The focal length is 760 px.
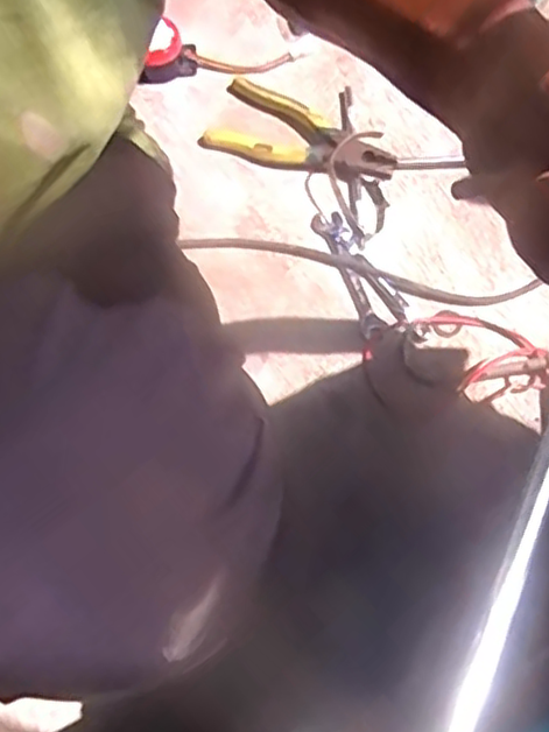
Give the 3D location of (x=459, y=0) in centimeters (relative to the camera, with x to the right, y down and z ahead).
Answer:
(8.2, -16.0, 33.8)

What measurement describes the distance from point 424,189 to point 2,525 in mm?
652

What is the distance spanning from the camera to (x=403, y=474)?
67.2 centimetres

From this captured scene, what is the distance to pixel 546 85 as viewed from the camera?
271 millimetres

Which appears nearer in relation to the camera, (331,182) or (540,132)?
(540,132)

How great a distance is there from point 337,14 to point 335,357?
37.6cm

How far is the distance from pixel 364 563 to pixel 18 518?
0.460 m

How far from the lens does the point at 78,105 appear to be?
0.945 ft

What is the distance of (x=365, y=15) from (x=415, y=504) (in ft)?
1.361

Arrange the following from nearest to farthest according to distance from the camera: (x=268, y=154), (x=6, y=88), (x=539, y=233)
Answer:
1. (x=6, y=88)
2. (x=539, y=233)
3. (x=268, y=154)

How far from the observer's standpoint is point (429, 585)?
2.067 feet

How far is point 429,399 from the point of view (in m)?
0.717

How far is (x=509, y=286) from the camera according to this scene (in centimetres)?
75.5

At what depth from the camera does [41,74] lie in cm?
26.4

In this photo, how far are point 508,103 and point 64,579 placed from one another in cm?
23.5

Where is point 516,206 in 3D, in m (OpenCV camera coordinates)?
(0.097, -0.064, 0.303)

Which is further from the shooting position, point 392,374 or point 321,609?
point 392,374

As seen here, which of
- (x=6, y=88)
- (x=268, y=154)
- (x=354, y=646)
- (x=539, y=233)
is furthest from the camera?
(x=268, y=154)

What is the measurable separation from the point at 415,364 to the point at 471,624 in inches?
9.74

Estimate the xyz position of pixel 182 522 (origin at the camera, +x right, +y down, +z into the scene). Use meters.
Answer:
(-0.031, 0.052, 0.250)

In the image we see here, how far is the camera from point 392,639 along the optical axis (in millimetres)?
627

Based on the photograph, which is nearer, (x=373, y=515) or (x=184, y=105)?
(x=373, y=515)

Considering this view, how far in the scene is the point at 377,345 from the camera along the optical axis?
734 millimetres
